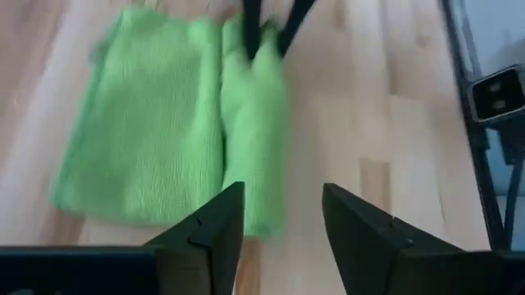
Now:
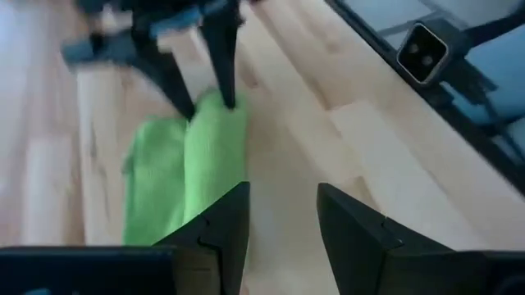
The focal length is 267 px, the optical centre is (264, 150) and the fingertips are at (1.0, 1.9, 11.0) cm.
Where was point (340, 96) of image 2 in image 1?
[407, 88]
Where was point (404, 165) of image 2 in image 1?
[425, 177]
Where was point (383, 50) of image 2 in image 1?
[459, 73]
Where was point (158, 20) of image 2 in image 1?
out of view
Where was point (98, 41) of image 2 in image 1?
out of view
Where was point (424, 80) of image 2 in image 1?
[481, 119]
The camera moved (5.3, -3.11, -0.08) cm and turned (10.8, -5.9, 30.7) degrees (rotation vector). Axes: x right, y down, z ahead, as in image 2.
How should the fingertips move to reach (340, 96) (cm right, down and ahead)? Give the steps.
Same point in image 1: (407, 88)
Lens distortion: small
Without the rotation = (407, 88) rotated by (-10.8, 5.9, -30.7) degrees = (395, 64)
Disparity in x = 395 − 340 = 55 px
Pixels from centre = 395 − 264 = 131 px
Depth = (focal length × move right − pixels from centre × move ahead) ÷ disparity = (267 × 5.3 − 131 × (-0.08)) ÷ 55 = (1415.1 − (-10.48)) ÷ 55 = 1425.58 ÷ 55 = 25.9 cm
Right of the camera = (x − centre x) × depth ÷ focal length = (340 − 264) × 25.9 ÷ 267 = 7.4 cm
Down from the camera = (y − centre y) × depth ÷ focal length = (96 − 150) × 25.9 ÷ 267 = -5.2 cm
Offset = (right, down, depth) − fingertips = (7.4, -5.2, 25.9) − (1.0, 1.9, 11.0) = (6.4, -7.1, 14.9) cm
Would closing now pinch that exact spot? no
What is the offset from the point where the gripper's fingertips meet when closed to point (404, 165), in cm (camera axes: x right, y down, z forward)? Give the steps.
Same point in image 1: (425, 177)
Lens distortion: small
Without the rotation = (425, 177) rotated by (-10.8, 5.9, -30.7) degrees = (469, 129)
Disparity in x = 469 − 404 = 65 px
Pixels from centre = 469 − 264 = 205 px
Depth = (focal length × move right − pixels from centre × move ahead) ÷ disparity = (267 × 5.3 − 205 × (-0.08)) ÷ 65 = (1415.1 − (-16.4)) ÷ 65 = 1431.5 ÷ 65 = 22.0 cm
Right of the camera = (x − centre x) × depth ÷ focal length = (404 − 264) × 22.0 ÷ 267 = 11.5 cm
Down from the camera = (y − centre y) × depth ÷ focal length = (165 − 150) × 22.0 ÷ 267 = 1.2 cm
Offset = (right, down, depth) − fingertips = (11.5, 1.2, 22.0) − (1.0, 1.9, 11.0) = (10.5, -0.7, 11.0) cm
Would closing now pinch that exact spot? no
